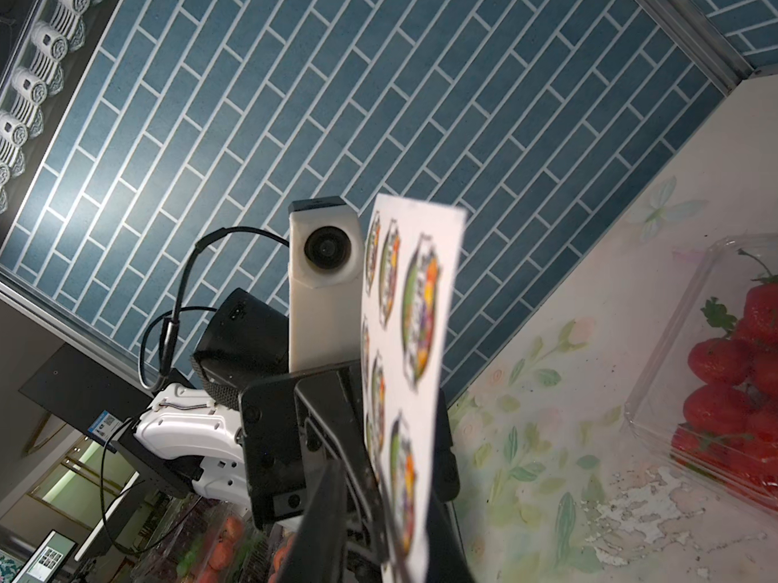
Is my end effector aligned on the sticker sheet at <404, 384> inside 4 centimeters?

Yes

